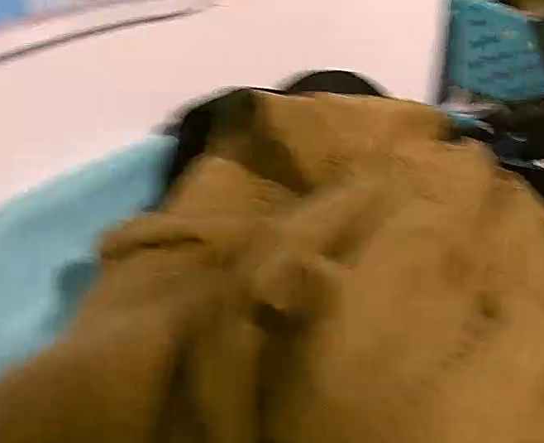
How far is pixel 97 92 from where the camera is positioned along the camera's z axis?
12.20 inches

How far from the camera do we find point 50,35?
0.866 ft

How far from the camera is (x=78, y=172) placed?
0.309 meters

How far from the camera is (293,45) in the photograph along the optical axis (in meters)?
0.468

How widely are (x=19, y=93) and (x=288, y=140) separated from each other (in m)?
0.161

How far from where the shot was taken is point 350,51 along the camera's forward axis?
0.561m

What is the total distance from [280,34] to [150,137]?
0.562 feet

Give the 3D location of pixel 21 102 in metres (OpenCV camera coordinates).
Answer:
(-0.137, -0.076, 0.265)

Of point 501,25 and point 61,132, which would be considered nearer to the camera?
point 61,132

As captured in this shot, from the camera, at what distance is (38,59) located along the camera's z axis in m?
0.264

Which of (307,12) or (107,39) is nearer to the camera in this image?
(107,39)

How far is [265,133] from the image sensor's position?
32.6 cm

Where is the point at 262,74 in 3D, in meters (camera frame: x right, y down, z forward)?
(-0.003, -0.131, 0.445)

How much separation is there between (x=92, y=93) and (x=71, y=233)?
9.2 cm

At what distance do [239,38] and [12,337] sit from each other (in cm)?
28.9

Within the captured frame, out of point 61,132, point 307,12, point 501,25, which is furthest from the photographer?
point 501,25

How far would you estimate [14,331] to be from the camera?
253 millimetres

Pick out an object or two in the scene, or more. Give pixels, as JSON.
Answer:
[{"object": "mustard coat", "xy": [350, 339]}]
